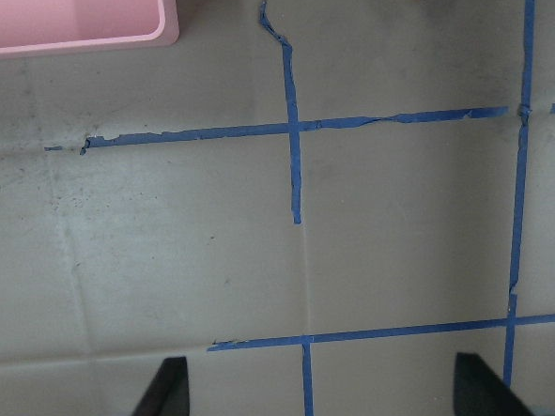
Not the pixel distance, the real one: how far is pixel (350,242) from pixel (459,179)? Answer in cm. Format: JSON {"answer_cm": 13.3}
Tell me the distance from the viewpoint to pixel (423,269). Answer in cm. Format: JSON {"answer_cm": 48.3}
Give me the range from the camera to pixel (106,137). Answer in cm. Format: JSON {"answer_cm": 44.2}
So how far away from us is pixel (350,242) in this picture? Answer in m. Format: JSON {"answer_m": 0.474}
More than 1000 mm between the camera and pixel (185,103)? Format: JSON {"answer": false}
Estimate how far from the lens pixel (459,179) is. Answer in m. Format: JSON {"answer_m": 0.460}
